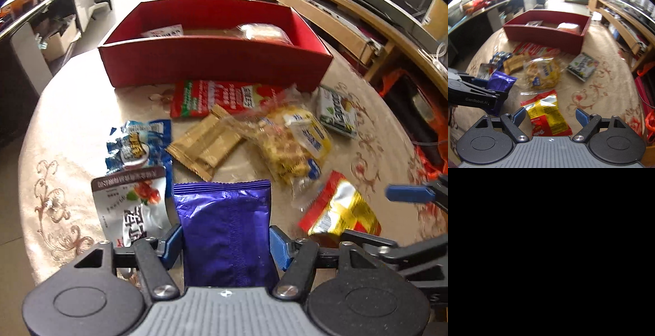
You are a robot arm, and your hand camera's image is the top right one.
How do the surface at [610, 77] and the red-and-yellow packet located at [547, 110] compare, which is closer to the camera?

red-and-yellow packet located at [547, 110]

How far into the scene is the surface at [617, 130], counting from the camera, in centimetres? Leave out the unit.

5.6

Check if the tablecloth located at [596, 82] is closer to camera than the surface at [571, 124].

no

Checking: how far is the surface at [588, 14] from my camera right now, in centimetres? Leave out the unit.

124.5

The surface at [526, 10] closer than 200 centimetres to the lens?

yes

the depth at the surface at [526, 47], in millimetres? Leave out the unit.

271

